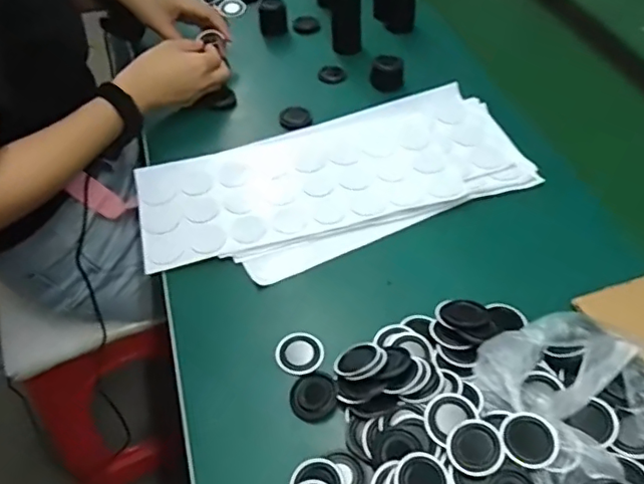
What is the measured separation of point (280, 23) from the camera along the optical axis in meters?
0.834

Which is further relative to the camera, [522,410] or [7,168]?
[7,168]

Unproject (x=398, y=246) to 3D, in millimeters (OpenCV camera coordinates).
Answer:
(75, 4, 557)

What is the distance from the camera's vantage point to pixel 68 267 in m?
0.715

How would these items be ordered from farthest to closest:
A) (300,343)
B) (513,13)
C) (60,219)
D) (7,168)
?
(513,13), (60,219), (7,168), (300,343)

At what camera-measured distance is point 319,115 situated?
69.2cm

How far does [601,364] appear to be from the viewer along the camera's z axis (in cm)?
40.8

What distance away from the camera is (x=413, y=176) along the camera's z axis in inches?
24.29

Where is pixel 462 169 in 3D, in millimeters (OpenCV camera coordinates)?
(152, -78, 619)

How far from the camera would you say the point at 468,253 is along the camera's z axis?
0.562m

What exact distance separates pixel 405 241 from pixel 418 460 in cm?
22.0

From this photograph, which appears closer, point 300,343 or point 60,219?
point 300,343

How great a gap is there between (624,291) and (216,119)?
486 mm

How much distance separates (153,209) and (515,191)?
37.5 cm

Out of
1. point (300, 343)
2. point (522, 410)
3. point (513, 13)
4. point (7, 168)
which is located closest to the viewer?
point (522, 410)

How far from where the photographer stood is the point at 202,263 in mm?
545

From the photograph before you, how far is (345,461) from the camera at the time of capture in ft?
1.383

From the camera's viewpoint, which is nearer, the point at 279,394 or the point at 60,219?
the point at 279,394

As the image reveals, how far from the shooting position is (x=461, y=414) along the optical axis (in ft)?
1.380

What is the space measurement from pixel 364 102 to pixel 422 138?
0.327 feet

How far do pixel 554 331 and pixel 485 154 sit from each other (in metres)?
0.253

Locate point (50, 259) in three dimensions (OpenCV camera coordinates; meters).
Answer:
(-0.333, 0.022, 0.704)

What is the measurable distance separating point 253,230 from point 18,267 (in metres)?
0.338
